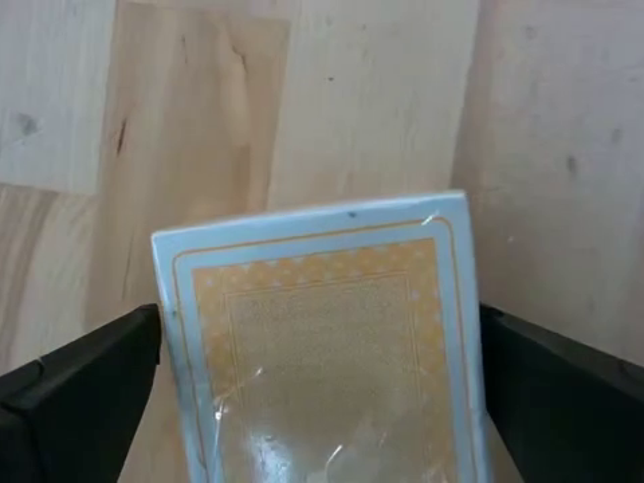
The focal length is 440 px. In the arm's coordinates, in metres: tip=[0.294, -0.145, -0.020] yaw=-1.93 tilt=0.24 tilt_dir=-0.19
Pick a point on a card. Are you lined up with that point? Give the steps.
Card: pixel (319, 295)
Going straight down, the gripper lands at: (315, 321)
Error right in the image ≈ 0.000 m
Error up in the image ≈ 0.012 m
Image right, in the arm's axes = (cos(yaw), sin(yaw)) = (cos(-1.93), sin(-1.93)) = (-0.352, -0.936)
Image up, in the arm's axes = (-sin(yaw), cos(yaw)) = (0.936, -0.352)
Move = error right · image right + error up · image up = 0.000 · (-0.352, -0.936) + 0.012 · (0.936, -0.352) = (0.011, -0.004) m
Goal = tip + move = (0.294, -0.145) + (0.011, -0.004) = (0.305, -0.149) m
Length of the move = √(0.011² + (-0.004)²) = 0.012 m
Lined up (within 0.02 m)? 0.012 < 0.02, so yes
